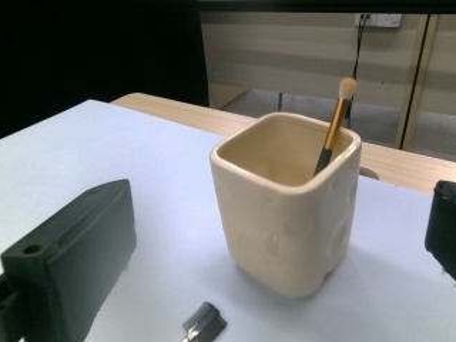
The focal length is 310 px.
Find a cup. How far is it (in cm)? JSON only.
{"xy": [285, 204], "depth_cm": 17.5}
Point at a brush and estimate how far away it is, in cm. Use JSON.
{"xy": [335, 128], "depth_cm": 21.4}
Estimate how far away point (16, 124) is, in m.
1.015
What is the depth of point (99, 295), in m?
0.070
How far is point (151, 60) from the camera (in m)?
1.443
